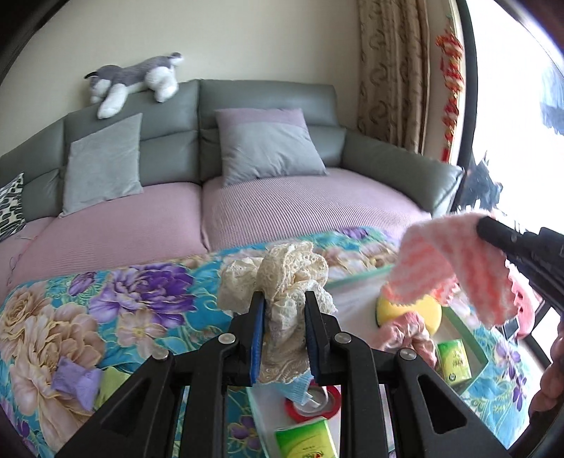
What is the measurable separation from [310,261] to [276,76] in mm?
1375

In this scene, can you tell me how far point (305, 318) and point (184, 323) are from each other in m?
0.231

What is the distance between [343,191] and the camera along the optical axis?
682 mm

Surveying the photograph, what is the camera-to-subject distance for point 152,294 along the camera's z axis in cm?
29.9

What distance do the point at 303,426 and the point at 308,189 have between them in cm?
63.4

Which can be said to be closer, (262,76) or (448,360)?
(448,360)

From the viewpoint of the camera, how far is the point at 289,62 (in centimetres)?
101.0

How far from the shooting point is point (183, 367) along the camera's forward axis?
0.209 ft

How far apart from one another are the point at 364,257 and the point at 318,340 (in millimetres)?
351

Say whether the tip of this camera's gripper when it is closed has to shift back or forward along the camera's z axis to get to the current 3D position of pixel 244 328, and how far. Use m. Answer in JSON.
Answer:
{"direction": "back", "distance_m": 0.046}

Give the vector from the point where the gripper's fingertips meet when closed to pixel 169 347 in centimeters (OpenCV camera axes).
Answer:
(-14.4, 10.1, 9.9)

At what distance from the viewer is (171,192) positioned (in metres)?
0.691

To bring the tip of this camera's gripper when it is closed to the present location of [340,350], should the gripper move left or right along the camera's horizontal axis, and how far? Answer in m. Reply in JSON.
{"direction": "right", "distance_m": 0.022}

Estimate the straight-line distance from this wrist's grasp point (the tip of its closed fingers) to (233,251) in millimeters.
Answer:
299

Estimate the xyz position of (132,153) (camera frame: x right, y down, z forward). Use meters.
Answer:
(-0.588, -0.352, 0.653)

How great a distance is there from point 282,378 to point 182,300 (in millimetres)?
256

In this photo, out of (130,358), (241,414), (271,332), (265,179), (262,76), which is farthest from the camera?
(262,76)

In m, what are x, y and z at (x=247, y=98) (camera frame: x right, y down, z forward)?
(-0.162, -0.696, 0.873)

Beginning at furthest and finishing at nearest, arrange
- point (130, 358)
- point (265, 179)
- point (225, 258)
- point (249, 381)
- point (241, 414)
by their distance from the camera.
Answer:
1. point (265, 179)
2. point (225, 258)
3. point (130, 358)
4. point (241, 414)
5. point (249, 381)

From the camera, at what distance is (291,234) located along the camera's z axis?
1.620 feet

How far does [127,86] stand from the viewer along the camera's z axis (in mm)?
650

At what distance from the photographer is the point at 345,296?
30.8 centimetres

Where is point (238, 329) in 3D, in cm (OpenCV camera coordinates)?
(-1.8, 3.7, 8.6)

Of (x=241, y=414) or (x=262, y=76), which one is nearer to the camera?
(x=241, y=414)

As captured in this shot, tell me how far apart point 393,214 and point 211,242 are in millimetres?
542

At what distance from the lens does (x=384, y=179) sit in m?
0.849

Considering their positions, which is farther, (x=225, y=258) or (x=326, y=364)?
(x=225, y=258)
